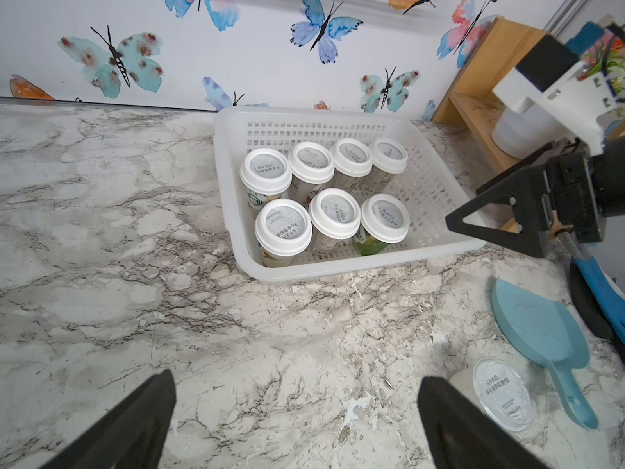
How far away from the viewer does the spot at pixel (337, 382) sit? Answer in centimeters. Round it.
32

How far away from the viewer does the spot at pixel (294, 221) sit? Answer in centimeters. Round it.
32

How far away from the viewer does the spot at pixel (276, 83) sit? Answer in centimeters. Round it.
55

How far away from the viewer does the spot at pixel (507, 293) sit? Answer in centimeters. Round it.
46

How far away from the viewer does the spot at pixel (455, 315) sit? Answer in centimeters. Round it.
42

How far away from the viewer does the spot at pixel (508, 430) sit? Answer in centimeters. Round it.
29

